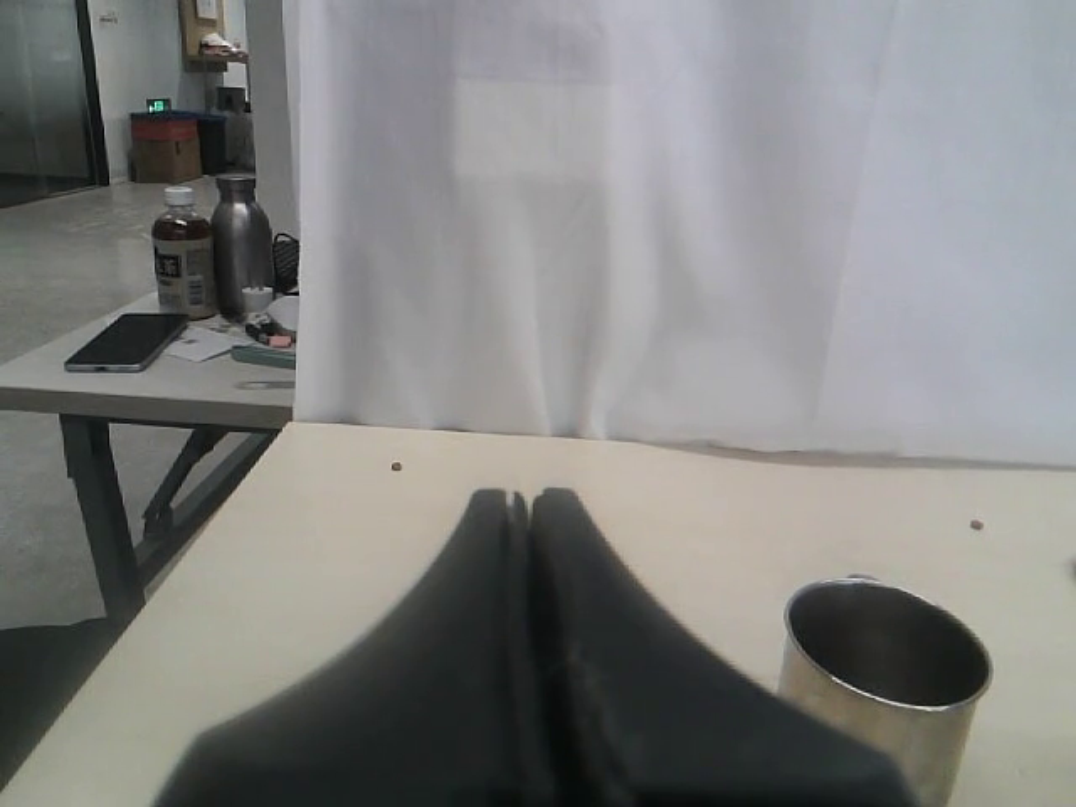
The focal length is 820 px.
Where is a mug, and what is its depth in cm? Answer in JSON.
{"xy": [883, 664], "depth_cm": 39.9}
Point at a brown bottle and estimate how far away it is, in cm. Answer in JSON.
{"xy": [180, 234], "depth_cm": 98.7}
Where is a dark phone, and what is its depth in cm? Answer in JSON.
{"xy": [128, 345], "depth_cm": 89.5}
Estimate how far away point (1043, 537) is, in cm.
58.8
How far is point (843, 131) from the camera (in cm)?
61.9
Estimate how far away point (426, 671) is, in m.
0.07
